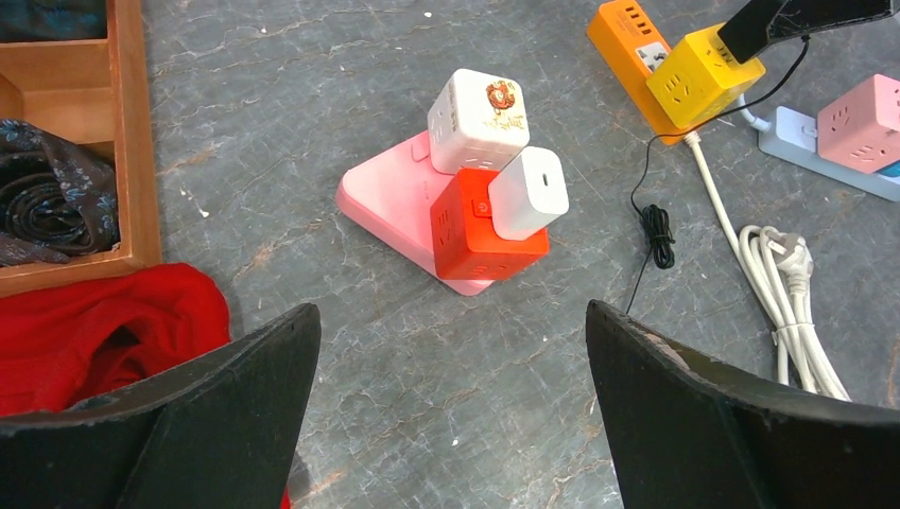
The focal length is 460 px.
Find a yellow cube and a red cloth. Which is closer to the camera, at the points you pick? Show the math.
Yellow cube: at (698, 82), depth: about 38.8 cm
Red cloth: at (70, 360), depth: about 23.0 cm
Comparison: 23.0 < 38.8
Answer: red cloth
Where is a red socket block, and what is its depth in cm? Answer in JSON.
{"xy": [477, 255], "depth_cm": 28.3}
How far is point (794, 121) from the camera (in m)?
0.47
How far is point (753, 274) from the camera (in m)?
0.41
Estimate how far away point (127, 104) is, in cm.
32.6
